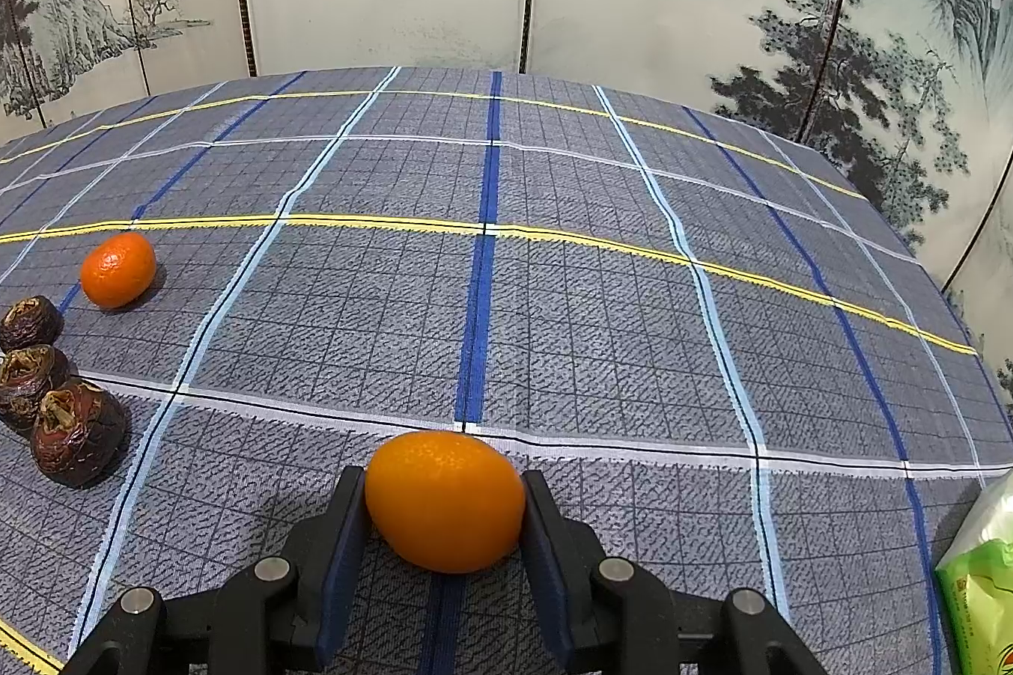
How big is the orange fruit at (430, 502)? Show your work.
Real size ≈ 3.6 cm
Opposite edges: (365, 502), (524, 502)
Size in pixels = 524 − 365 = 159 px
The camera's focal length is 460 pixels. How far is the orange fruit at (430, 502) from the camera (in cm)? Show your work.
Distance = focal length × real size ÷ size in pixels = 460 × 3.6 ÷ 159 = 10.4 cm
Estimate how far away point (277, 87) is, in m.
0.380
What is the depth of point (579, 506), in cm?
12.3
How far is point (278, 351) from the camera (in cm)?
16.0
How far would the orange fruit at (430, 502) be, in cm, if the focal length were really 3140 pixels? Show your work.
Distance = focal length × real size ÷ size in pixels = 3140 × 3.6 ÷ 159 = 71.1 cm
